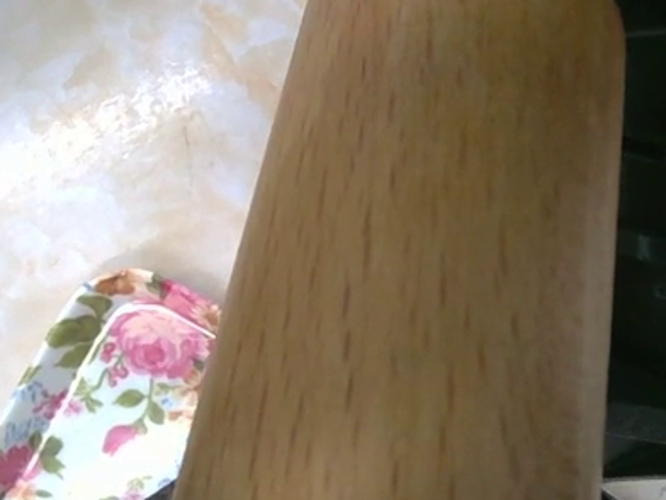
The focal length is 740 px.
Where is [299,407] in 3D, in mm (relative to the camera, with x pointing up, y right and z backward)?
(-15, -3, -69)

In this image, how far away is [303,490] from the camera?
0.213ft

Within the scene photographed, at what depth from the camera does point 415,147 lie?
8.1 centimetres

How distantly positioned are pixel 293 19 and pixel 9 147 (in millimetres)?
111

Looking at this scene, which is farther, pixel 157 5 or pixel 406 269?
pixel 157 5

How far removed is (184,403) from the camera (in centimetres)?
25.9

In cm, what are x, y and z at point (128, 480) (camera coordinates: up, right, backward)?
(-2.8, -2.5, -9.0)

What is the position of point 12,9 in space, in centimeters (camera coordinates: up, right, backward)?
(8.7, -11.5, -28.1)

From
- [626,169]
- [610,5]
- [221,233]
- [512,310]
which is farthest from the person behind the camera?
[221,233]

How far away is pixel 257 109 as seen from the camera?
275 millimetres

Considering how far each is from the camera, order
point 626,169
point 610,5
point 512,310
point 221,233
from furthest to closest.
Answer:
point 221,233 > point 626,169 > point 610,5 > point 512,310

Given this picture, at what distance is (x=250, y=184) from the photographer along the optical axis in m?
0.271

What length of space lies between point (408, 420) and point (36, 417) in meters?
0.219

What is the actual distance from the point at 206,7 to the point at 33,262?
111 millimetres

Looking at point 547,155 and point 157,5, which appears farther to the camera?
point 157,5

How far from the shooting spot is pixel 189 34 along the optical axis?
27.9 cm

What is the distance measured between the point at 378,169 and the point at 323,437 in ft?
0.097

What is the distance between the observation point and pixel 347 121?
0.084m

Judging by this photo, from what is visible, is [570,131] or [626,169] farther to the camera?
[626,169]

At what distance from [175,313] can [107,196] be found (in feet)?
0.161

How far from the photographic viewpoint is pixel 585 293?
0.080 metres

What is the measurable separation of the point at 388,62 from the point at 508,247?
27 millimetres

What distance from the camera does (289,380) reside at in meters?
0.071
